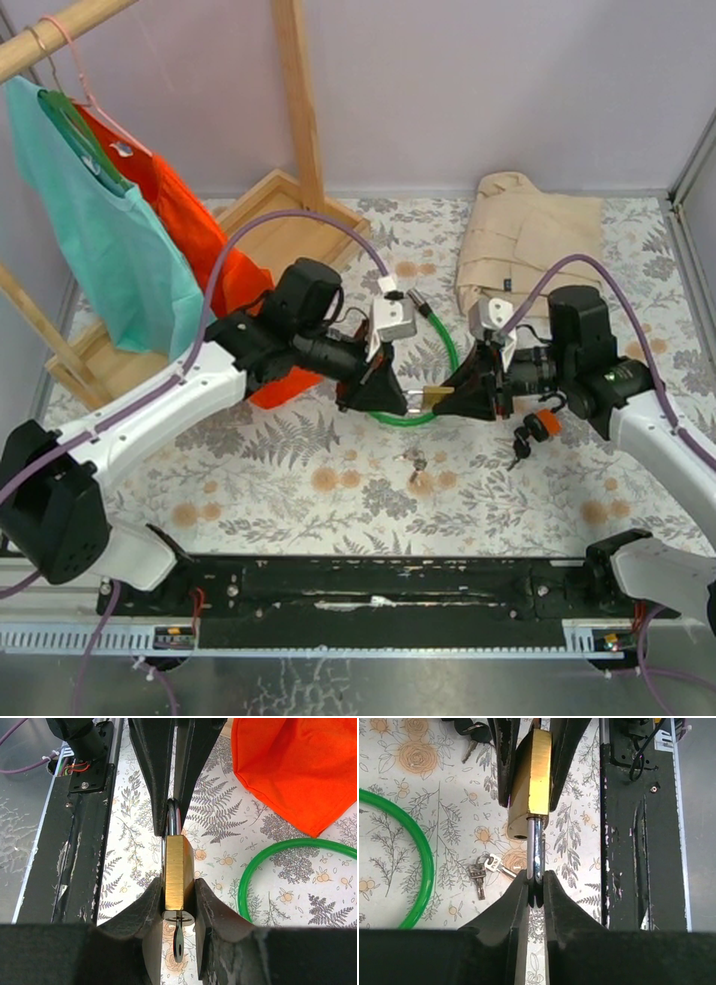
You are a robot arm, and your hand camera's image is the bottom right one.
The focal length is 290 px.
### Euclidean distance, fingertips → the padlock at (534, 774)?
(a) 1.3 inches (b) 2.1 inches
(b)

